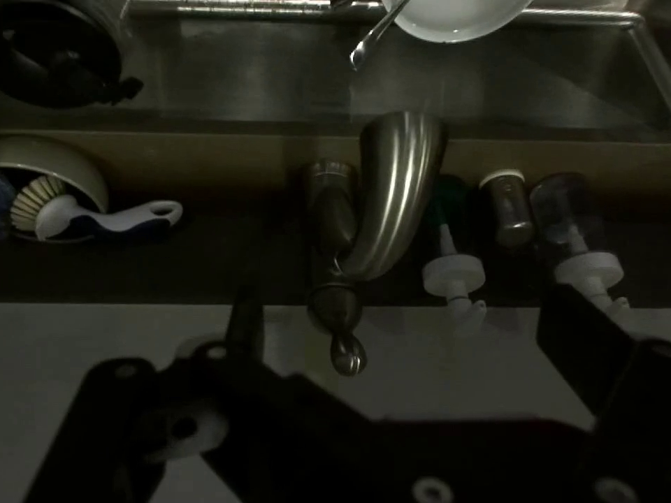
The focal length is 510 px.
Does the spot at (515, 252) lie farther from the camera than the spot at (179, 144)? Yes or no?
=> yes
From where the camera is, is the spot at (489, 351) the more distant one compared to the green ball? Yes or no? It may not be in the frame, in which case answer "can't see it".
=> can't see it
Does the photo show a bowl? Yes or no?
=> yes
